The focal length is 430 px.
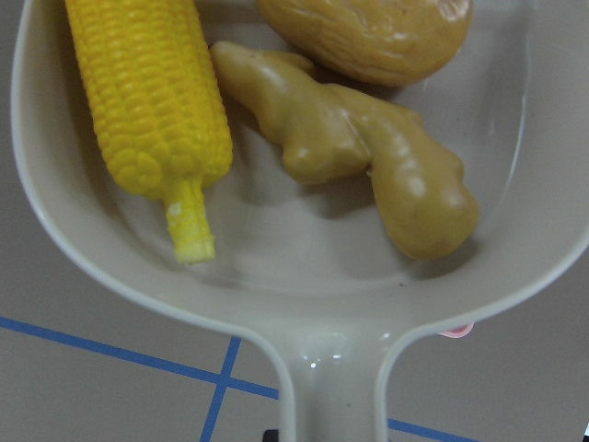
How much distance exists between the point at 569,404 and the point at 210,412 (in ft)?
1.273

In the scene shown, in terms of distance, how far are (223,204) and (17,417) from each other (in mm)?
384

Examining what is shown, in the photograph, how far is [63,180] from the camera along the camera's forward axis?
15.8 centimetres

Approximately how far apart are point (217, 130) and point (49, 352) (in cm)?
36.0

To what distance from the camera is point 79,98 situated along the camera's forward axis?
7.00 inches

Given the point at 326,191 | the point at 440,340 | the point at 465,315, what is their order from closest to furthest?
the point at 465,315, the point at 326,191, the point at 440,340

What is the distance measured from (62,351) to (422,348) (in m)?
0.361

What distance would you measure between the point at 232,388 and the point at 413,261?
0.310m

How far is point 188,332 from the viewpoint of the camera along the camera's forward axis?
1.392ft

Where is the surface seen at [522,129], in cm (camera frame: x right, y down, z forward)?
(10.5, -4.4, 19.8)

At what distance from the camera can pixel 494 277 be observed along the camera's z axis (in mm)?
152

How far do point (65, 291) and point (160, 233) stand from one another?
293 millimetres

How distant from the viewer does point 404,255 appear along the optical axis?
185 mm

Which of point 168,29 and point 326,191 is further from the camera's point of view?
point 326,191

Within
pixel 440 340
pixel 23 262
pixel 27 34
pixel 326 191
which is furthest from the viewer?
pixel 440 340

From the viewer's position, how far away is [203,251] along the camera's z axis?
161mm

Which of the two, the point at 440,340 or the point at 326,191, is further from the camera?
the point at 440,340

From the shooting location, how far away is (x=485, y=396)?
457mm

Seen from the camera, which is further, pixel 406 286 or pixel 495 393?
pixel 495 393

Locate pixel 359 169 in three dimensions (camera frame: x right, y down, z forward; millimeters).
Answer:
(27, -22, 179)

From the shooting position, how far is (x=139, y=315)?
0.419 meters

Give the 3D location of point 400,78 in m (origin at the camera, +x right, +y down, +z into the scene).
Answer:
(0.046, -0.062, 0.184)

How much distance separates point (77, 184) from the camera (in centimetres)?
16.4
